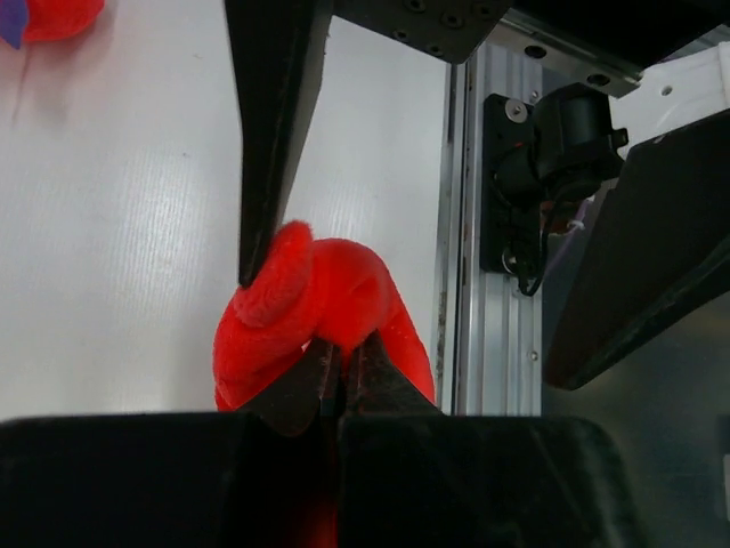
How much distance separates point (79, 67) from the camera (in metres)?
0.35

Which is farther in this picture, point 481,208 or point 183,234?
point 481,208

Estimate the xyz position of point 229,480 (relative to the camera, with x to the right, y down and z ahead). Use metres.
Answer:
(-0.011, 0.015, 0.034)

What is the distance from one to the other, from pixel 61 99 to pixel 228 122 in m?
0.12

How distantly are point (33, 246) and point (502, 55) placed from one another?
0.50 m

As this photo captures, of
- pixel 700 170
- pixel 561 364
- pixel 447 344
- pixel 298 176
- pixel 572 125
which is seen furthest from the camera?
pixel 447 344

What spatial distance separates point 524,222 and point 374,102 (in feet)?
0.64

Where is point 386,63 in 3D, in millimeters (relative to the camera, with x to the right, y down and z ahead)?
(18, -220, 452)

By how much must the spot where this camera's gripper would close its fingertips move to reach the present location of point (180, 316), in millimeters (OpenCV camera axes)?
(-141, 12, 198)

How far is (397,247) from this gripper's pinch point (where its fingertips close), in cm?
28.3

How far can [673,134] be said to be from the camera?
0.12 meters

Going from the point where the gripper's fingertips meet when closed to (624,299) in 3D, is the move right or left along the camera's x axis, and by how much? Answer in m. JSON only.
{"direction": "right", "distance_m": 0.071}

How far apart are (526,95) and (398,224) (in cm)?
23.8

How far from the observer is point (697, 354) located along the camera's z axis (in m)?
0.56

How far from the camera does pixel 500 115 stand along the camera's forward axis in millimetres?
484

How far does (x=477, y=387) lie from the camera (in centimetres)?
43.8

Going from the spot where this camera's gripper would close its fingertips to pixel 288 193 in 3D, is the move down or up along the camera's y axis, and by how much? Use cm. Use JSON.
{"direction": "up", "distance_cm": 3.5}

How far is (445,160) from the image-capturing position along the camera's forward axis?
18.41 inches

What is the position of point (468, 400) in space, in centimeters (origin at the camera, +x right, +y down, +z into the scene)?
(9.7, 11.6, 43.0)

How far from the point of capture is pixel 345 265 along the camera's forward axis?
125 mm

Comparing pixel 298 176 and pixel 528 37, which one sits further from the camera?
pixel 298 176

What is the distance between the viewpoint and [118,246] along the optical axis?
0.34 m

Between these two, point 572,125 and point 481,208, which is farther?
point 481,208

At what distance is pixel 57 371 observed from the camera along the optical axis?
0.31m

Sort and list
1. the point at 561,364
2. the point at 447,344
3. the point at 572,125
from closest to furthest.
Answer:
the point at 561,364 < the point at 572,125 < the point at 447,344

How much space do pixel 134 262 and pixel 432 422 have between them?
0.36 metres

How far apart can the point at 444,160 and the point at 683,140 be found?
0.37 meters
